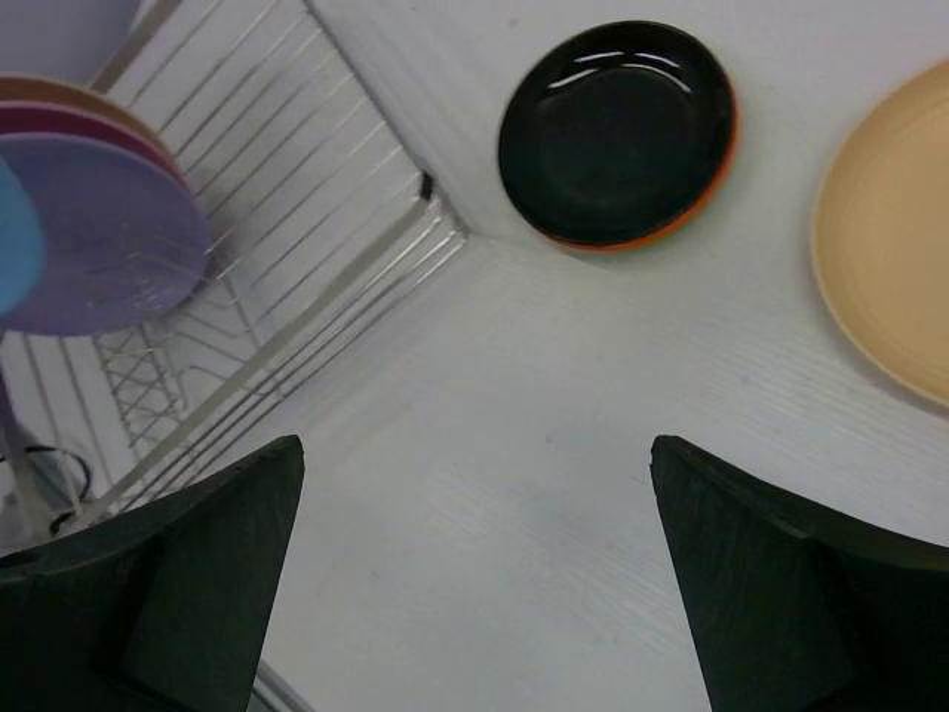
which closer to hand, the tan plate at (881,214) or the lavender plate at (123,229)	the tan plate
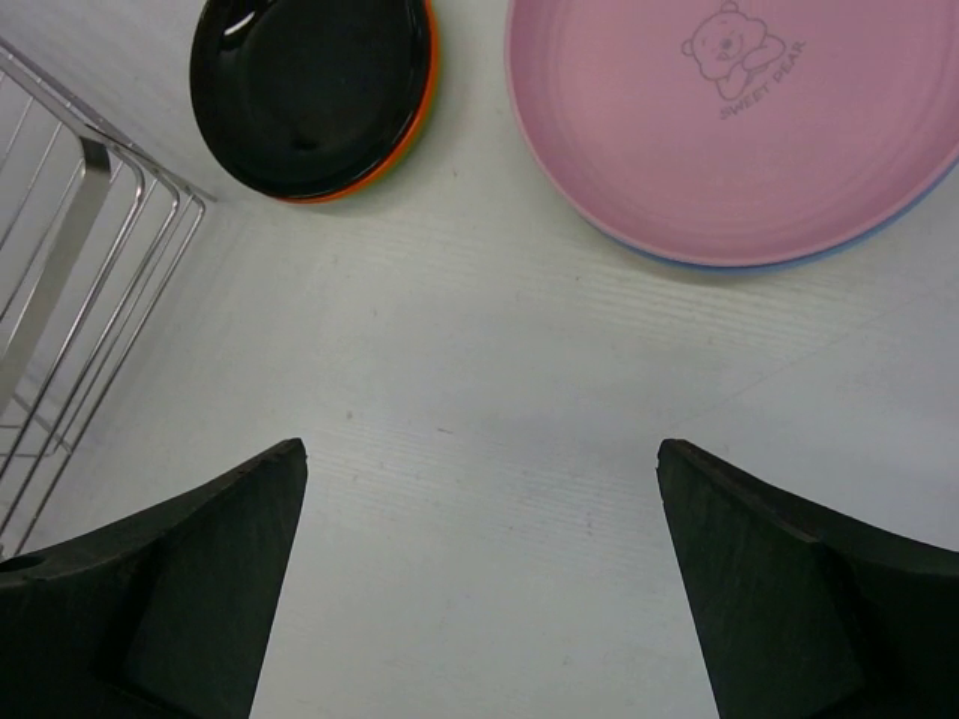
which closer to hand, the pink plate at (743,134) or the black plate at (307,89)	the pink plate
